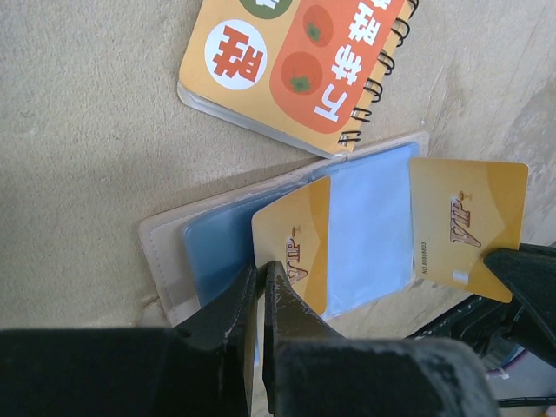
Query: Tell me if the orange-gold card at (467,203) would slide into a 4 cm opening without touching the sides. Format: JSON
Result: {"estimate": false}
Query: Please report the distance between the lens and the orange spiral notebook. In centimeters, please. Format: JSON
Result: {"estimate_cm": 12.5}
